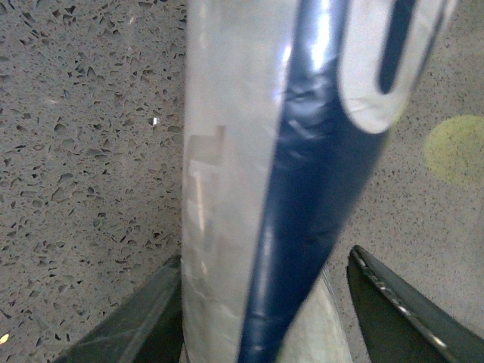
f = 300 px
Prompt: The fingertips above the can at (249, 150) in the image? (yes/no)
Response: no

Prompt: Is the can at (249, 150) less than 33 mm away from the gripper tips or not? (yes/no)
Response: no

